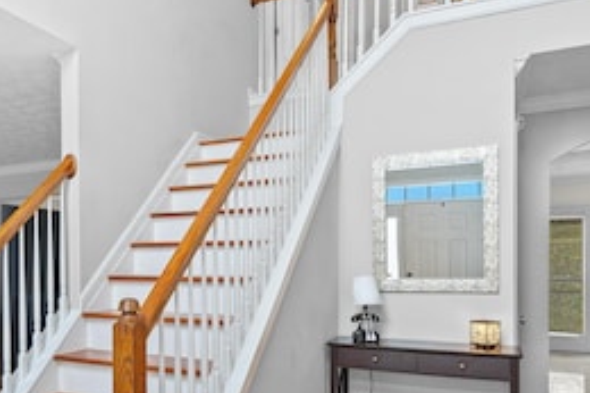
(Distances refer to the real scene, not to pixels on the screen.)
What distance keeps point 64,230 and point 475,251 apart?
242cm

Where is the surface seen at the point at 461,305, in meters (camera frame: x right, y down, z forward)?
(0.97, 0.69, 3.83)

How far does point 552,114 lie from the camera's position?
16.3 ft

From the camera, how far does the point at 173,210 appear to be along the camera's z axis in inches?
146

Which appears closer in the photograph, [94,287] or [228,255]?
[228,255]

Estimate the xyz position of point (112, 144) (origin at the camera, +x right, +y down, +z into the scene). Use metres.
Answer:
(-1.07, -0.30, 3.32)

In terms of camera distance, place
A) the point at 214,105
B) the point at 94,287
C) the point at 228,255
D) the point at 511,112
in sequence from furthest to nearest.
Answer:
the point at 214,105
the point at 511,112
the point at 94,287
the point at 228,255

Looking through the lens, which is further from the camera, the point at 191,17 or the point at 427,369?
the point at 191,17

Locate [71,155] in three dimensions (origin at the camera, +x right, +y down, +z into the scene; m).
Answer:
(-1.20, -0.22, 3.02)

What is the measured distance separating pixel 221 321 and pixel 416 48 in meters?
2.36

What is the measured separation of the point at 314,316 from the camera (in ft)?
11.1

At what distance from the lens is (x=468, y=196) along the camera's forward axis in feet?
12.6

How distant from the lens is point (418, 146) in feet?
13.1

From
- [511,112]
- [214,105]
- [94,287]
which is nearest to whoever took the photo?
[94,287]

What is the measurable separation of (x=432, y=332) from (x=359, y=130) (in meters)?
1.37

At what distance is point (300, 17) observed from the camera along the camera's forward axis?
18.6 feet

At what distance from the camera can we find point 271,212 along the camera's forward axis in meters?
3.06

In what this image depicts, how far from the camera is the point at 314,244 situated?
3.45m

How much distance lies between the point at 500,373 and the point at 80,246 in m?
2.32

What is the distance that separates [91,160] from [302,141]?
4.08 ft

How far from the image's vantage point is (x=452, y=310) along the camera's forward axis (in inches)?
151

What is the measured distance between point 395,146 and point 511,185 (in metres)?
0.70

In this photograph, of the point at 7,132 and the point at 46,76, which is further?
the point at 7,132
